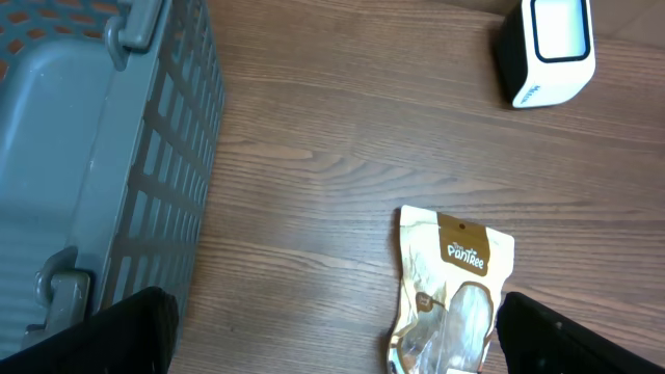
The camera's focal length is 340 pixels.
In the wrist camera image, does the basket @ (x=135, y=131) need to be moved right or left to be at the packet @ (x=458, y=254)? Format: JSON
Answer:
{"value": "right"}
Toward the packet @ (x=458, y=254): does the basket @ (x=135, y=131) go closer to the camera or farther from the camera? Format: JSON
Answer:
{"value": "farther"}
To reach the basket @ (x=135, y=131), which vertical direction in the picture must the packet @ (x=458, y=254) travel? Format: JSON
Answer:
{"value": "up"}
